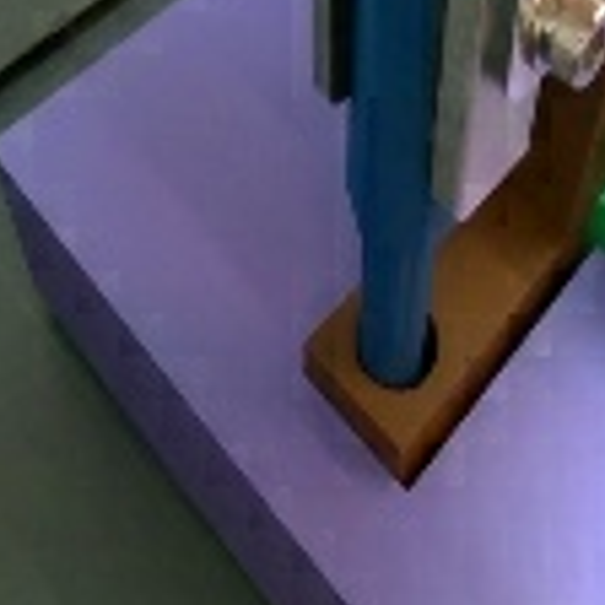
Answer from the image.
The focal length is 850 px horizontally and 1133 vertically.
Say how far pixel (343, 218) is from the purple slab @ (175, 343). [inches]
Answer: 1.9 in
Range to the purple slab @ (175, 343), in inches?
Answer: 8.0 in
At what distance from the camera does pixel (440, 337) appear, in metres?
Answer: 0.193 m
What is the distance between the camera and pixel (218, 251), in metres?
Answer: 0.216 m
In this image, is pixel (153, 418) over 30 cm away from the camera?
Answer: no
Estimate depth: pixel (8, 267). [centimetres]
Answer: 28.3 cm
